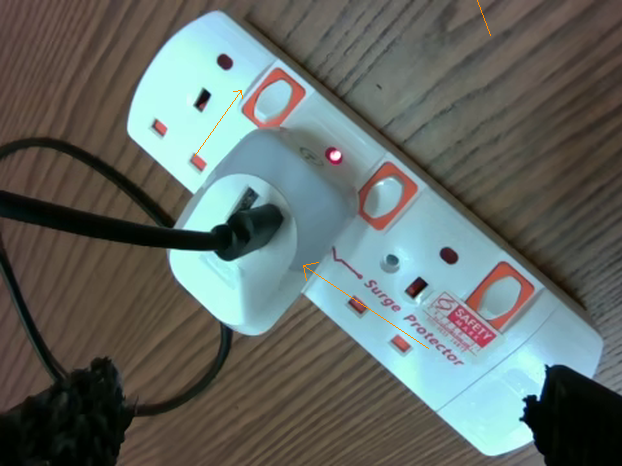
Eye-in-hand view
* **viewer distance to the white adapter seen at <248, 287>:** 0.14 meters
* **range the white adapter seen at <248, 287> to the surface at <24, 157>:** 0.19 meters
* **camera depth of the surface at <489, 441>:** 0.16 meters
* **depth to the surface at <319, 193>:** 0.13 meters
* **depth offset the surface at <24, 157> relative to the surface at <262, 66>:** 0.09 meters
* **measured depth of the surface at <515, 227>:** 0.16 meters
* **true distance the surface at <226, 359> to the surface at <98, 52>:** 0.17 meters
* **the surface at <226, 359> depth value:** 0.23 meters
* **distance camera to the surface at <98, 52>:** 0.21 meters
